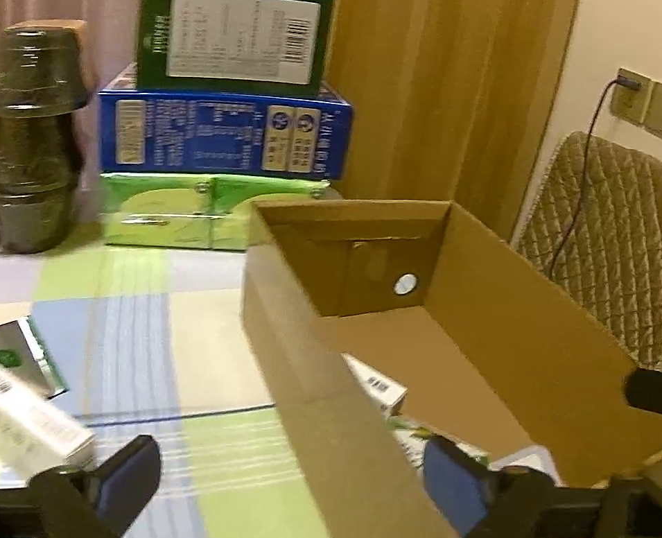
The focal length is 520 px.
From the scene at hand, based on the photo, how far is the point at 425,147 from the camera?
88.9 cm

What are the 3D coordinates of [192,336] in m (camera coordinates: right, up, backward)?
(-0.129, -0.062, -0.467)

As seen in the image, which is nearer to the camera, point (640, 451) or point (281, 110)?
point (640, 451)

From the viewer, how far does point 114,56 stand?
130.4 centimetres

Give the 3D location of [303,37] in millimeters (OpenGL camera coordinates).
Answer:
(-26, 246, -511)

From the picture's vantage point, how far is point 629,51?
766mm

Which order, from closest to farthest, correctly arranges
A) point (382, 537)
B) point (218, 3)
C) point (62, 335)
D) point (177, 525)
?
point (382, 537)
point (177, 525)
point (62, 335)
point (218, 3)

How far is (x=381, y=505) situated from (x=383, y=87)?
69.4 cm

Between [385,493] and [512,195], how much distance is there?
2.999ft

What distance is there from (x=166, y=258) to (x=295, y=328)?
290 millimetres

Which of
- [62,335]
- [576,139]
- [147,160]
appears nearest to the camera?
[62,335]

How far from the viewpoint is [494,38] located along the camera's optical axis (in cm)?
82.4

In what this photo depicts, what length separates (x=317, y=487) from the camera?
0.325 metres

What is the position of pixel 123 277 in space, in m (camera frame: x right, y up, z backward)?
(-0.222, -0.006, -0.526)

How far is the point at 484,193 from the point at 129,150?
0.709 m

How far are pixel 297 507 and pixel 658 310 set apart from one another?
654 millimetres

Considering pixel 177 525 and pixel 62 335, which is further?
pixel 62 335

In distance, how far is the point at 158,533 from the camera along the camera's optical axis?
0.288 m

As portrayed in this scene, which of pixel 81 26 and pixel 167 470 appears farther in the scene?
pixel 81 26

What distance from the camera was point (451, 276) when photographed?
1.724 feet

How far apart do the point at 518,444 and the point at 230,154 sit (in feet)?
1.360

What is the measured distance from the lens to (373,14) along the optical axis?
725 millimetres

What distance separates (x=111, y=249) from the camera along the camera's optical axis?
1.875 feet
